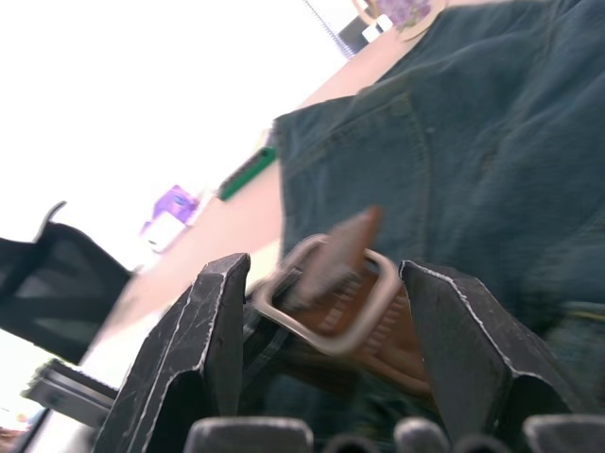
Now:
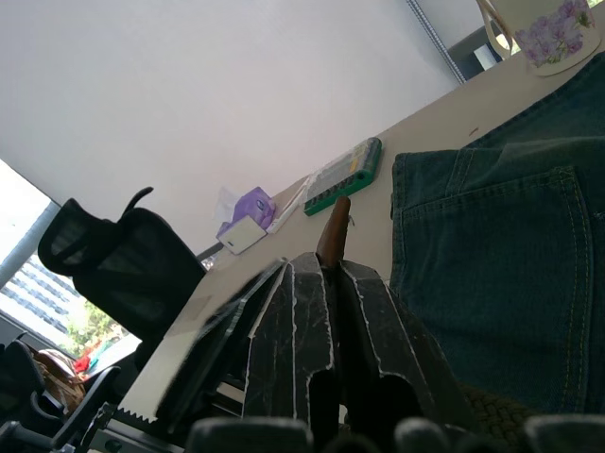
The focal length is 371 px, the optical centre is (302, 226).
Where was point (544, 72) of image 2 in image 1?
[406, 36]
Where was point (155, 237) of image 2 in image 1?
[75, 252]
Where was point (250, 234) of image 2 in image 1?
[170, 229]
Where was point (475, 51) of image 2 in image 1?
[363, 32]
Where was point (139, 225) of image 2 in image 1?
[56, 242]
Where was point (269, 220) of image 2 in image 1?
[189, 213]
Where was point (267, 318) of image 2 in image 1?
on the gripper
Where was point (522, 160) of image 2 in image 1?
[373, 98]
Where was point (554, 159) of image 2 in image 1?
[395, 91]
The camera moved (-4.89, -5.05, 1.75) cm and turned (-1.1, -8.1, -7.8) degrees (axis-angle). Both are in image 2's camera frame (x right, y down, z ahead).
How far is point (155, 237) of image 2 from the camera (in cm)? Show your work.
In image 1: (75, 252)
Lens distortion: small
Without the rotation = (75, 252) rotated by (1.1, 8.1, 7.8) degrees = (141, 218)
Shift in y = 218 - 237 = -19 px
Pixels from centre = 218 - 226 = -8 px
Depth = (focal length * move down - pixels from centre * move ahead) / shift = (371 * (-5.05) - (-8) * 1.75) / (-19) = (-1873.55 - (-14)) / (-19) = -1859.55 / (-19) = 97.9 cm
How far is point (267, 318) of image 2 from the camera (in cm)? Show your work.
In image 1: it moves with the camera, so can't triangulate
Depth ~ 6.8 cm
